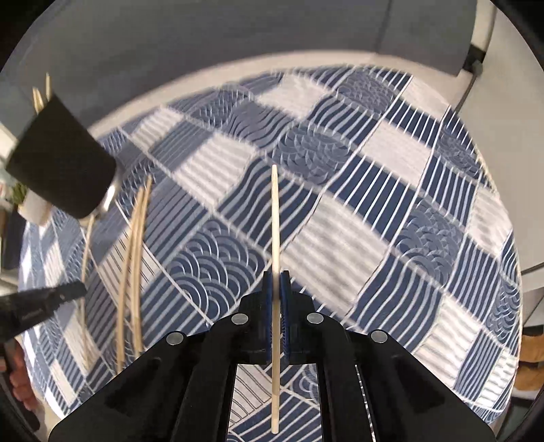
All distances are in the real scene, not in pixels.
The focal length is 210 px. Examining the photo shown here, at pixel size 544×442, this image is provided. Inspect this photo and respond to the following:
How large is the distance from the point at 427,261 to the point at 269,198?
0.159 m

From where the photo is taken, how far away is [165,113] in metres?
0.264

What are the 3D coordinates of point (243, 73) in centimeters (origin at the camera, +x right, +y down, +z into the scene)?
(-4.5, -25.1, 27.6)

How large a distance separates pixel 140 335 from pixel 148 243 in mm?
95

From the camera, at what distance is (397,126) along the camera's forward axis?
20.6 centimetres

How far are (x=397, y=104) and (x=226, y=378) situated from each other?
0.333 metres

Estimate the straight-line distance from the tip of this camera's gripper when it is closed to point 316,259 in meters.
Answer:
0.050

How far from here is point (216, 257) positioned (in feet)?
0.573

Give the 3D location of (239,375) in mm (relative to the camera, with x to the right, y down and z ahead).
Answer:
(-25, 120, 136)

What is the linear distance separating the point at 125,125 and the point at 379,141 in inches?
15.71

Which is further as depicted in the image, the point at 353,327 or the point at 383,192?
the point at 383,192

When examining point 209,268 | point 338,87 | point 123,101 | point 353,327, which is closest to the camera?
point 353,327

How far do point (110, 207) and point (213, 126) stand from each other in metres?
0.170

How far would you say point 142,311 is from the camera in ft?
0.534

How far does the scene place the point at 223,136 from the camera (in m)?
0.224

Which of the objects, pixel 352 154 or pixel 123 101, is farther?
pixel 123 101

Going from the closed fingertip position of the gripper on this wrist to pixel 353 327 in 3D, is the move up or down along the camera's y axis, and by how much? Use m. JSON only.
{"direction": "down", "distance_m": 0.042}

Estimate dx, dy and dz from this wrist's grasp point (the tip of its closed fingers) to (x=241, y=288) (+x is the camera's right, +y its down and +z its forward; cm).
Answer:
(-2.5, 1.4, 3.4)

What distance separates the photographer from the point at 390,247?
15.9 cm

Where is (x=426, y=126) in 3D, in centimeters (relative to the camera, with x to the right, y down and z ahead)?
(21.3, -13.6, 20.3)

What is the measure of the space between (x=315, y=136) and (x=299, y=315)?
0.616 feet

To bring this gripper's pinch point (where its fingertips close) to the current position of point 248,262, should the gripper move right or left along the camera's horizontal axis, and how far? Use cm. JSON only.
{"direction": "left", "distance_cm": 2.0}

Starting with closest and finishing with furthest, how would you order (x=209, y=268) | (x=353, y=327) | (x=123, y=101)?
(x=353, y=327)
(x=209, y=268)
(x=123, y=101)

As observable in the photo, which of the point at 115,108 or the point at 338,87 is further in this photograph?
the point at 115,108

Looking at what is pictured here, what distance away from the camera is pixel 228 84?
266mm

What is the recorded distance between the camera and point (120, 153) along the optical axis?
0.250m

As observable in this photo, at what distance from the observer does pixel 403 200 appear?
17.3cm
